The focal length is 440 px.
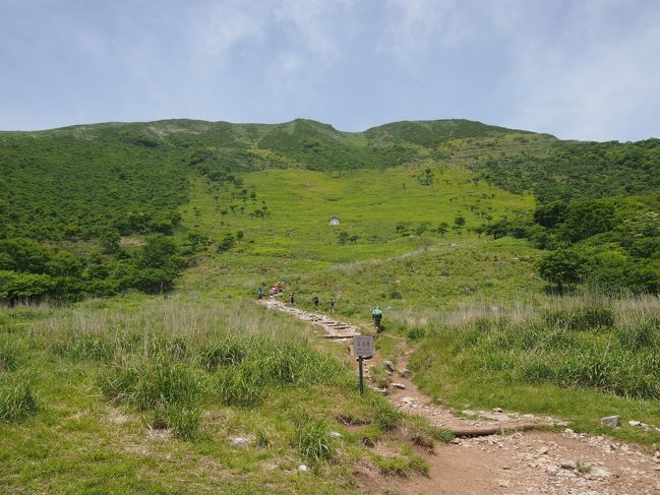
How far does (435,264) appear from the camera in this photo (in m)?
39.6

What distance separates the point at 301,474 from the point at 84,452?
125 inches

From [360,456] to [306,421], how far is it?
134cm

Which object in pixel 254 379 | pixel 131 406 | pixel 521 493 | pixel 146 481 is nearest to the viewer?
pixel 146 481

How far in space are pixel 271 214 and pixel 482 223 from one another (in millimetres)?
36141

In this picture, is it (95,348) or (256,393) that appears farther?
(95,348)

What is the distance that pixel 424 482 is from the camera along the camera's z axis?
7080mm

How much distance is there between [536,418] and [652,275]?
69.0 feet

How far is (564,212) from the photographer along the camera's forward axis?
46.9 meters

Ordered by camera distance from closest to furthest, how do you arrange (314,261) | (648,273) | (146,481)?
(146,481)
(648,273)
(314,261)

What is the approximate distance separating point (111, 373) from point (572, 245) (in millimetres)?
40219

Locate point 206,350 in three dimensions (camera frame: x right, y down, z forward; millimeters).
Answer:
(-3200, 2672, 11448)

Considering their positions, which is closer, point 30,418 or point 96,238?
point 30,418

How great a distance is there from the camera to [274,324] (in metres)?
15.7

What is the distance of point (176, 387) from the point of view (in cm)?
872

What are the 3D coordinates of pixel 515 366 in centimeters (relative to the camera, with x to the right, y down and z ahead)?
(487, 313, 1158)

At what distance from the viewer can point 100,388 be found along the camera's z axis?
892 centimetres

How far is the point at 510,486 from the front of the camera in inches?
283

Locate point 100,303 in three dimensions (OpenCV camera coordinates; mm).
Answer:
(-15501, 3777, 29704)

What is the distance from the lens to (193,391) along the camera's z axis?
29.1 feet

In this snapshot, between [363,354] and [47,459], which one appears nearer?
[47,459]

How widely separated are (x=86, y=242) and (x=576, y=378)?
58.6 metres

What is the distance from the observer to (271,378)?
406 inches
